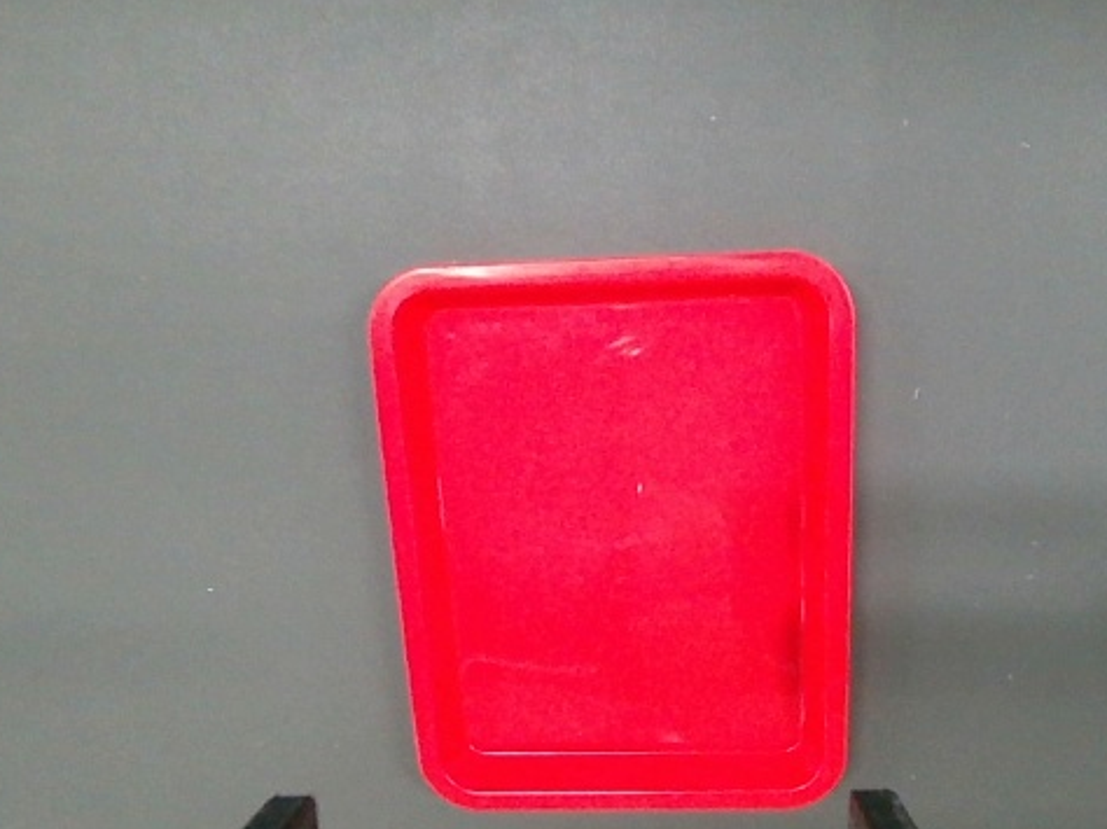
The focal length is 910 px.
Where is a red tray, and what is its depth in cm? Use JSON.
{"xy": [620, 430], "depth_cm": 53.3}
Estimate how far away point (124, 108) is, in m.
0.502
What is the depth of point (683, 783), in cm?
56.8
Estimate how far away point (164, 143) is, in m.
0.506
